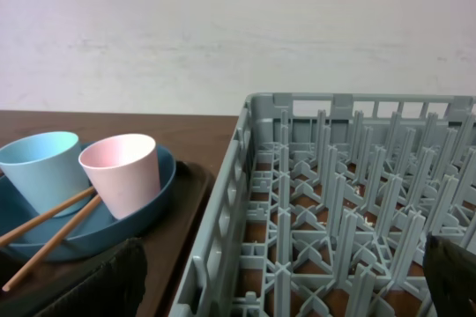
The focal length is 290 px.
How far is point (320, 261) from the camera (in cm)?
27.8
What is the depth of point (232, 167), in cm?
27.2
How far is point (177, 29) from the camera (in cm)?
53.3
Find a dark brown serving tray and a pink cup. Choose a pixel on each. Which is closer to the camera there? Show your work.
Dark brown serving tray: pixel (168, 237), depth: about 31.3 cm
Pink cup: pixel (115, 168), depth: about 28.1 cm
Comparison: 28.1 < 31.3
Closer to the camera: pink cup
